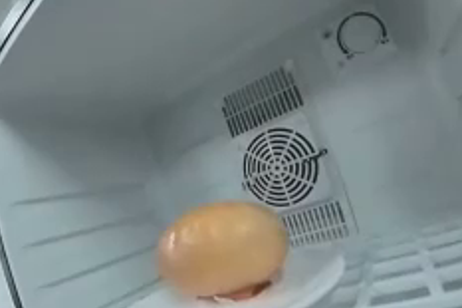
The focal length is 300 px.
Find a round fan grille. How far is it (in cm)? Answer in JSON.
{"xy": [282, 159], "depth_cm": 30.3}
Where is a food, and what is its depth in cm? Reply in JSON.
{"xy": [225, 251], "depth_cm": 15.4}
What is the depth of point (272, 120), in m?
0.306
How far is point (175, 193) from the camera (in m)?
0.386
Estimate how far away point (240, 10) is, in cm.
24.0
